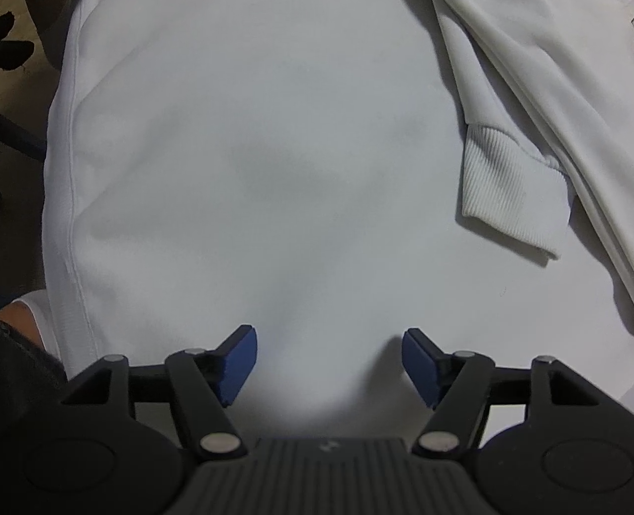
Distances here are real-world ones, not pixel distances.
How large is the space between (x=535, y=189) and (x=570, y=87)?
0.259ft

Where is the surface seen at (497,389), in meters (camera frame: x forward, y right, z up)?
(0.079, 0.043, -0.033)

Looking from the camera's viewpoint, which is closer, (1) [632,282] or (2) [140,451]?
(2) [140,451]

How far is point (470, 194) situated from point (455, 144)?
2.6cm

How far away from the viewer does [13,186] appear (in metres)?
0.665

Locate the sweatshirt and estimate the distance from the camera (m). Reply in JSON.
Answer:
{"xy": [263, 135], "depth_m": 0.153}

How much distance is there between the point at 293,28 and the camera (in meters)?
0.165

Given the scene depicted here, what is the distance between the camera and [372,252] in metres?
0.150

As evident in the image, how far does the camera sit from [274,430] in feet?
0.445

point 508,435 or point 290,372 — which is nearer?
point 508,435

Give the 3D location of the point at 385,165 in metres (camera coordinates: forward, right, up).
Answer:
(0.158, 0.030, 0.040)

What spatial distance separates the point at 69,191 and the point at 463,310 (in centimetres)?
18.6

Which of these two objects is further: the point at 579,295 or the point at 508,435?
the point at 579,295

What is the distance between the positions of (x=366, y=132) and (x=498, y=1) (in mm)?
130

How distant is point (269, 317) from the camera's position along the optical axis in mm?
142

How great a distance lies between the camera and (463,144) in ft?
0.540

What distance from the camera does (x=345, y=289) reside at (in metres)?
0.147

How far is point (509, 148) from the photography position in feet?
0.521
